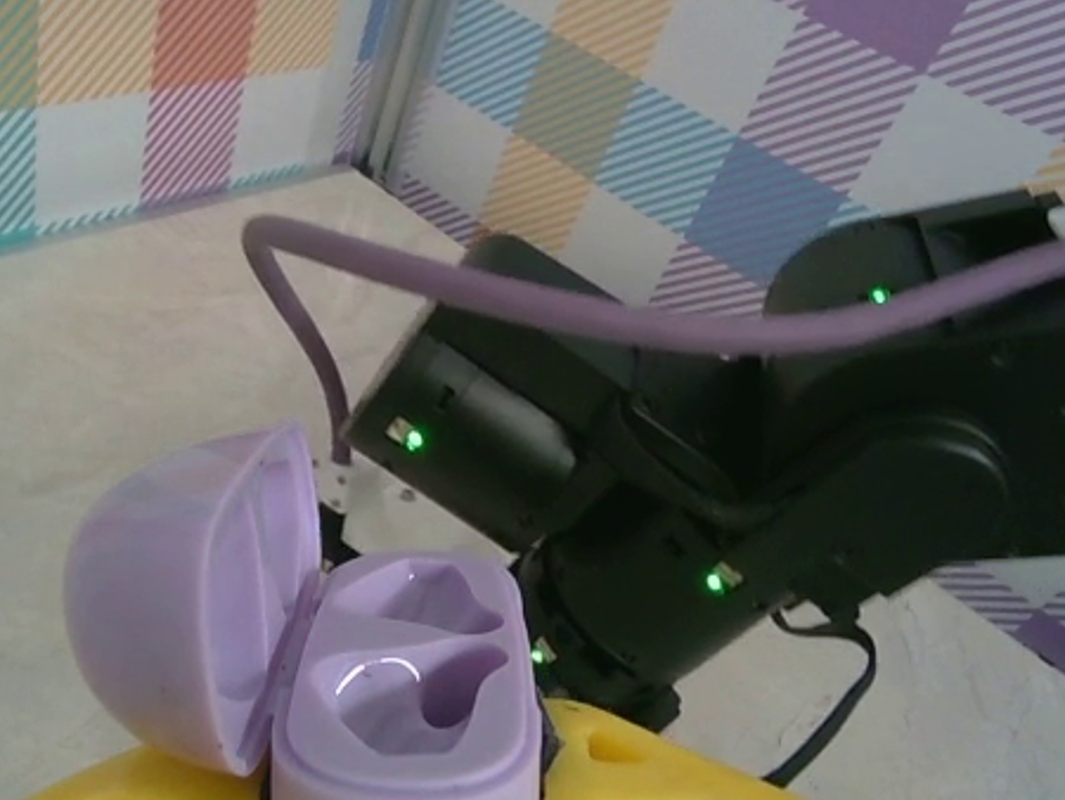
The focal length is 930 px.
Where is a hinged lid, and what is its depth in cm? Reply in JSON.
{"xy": [192, 573], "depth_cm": 6.5}
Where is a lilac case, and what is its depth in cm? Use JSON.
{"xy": [377, 673], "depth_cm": 7.7}
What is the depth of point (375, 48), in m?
0.805
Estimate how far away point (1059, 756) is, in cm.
51.9
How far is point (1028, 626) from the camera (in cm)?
64.8
